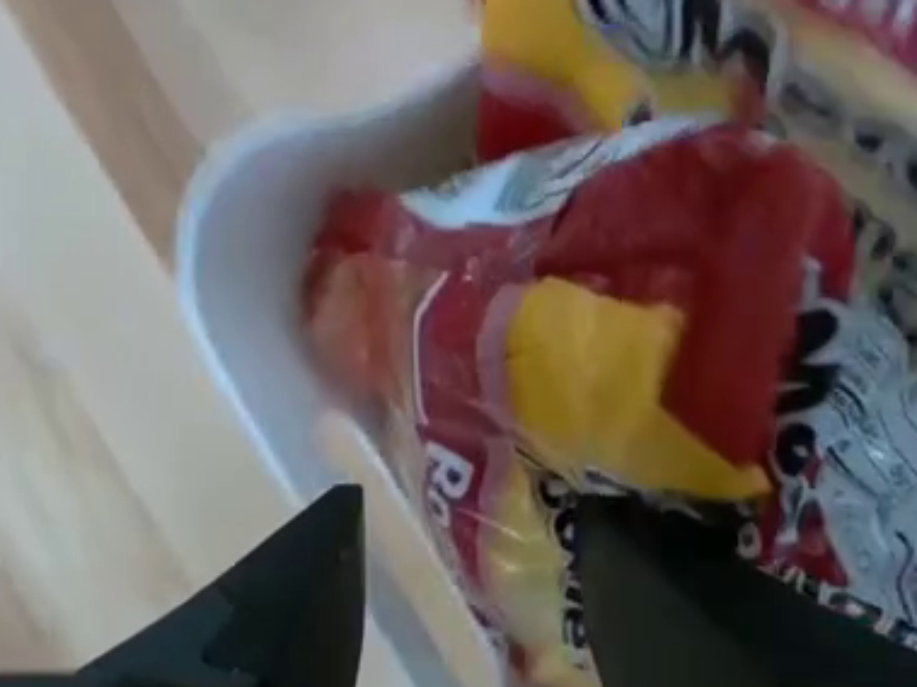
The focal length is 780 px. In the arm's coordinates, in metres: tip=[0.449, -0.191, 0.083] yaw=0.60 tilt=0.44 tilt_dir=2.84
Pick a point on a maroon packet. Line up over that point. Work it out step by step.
Maroon packet: at (656, 431)
Where the gripper would land: (473, 519)
Error right in the image ≈ 0.023 m
Error up in the image ≈ 0.014 m
Image right, in the arm's axes = (cos(yaw), sin(yaw)) = (cos(0.60), sin(0.60)) = (0.825, 0.565)
Image up, in the arm's axes = (-sin(yaw), cos(yaw)) = (-0.565, 0.825)
Move = error right * image right + error up * image up = 0.023 * (0.825, 0.565) + 0.014 * (-0.565, 0.825) = (0.011, 0.025) m
Target = tip + move = (0.449, -0.191) + (0.011, 0.025) = (0.460, -0.166) m
Distance to move = sqrt(0.011^2 + 0.025^2) = 0.027 m
Lined up already (within 0.02 m)? 0.027 >= 0.02, so no
